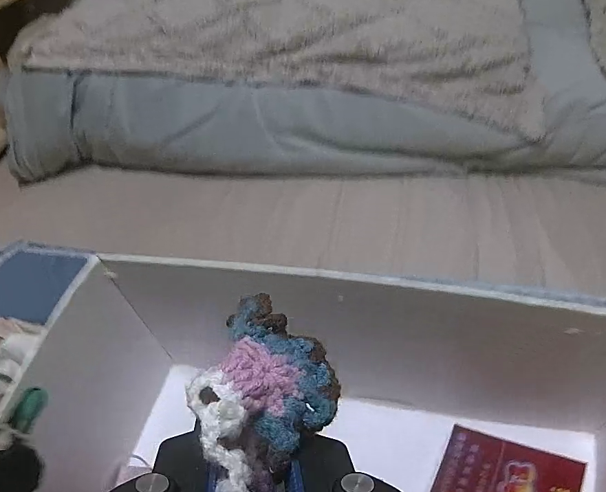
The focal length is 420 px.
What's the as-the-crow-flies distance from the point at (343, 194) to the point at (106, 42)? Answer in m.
About 0.37 meters.
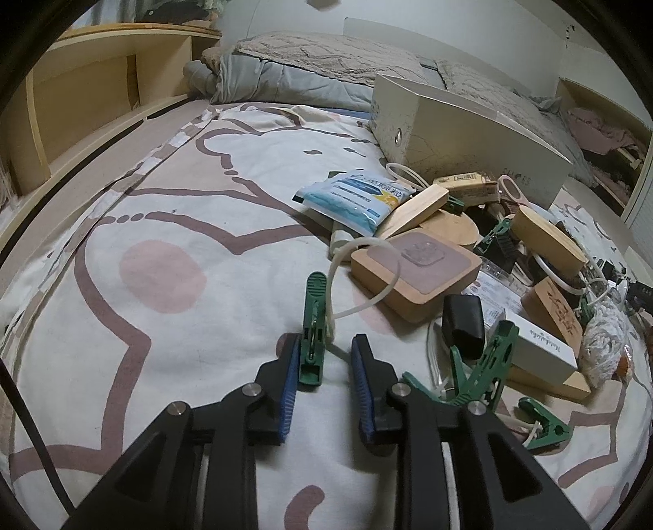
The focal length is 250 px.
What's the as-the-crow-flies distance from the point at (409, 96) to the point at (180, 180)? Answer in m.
About 0.26 meters.
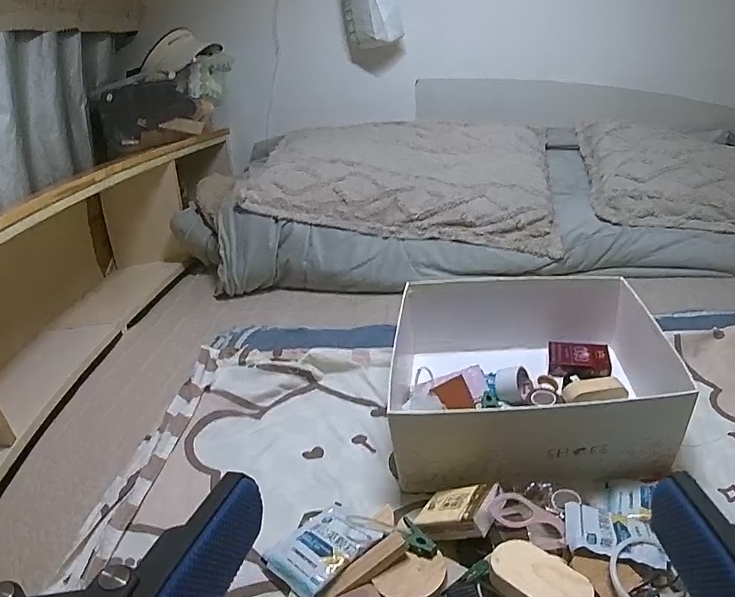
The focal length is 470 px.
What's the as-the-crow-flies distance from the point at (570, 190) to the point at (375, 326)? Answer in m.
About 0.65 meters.
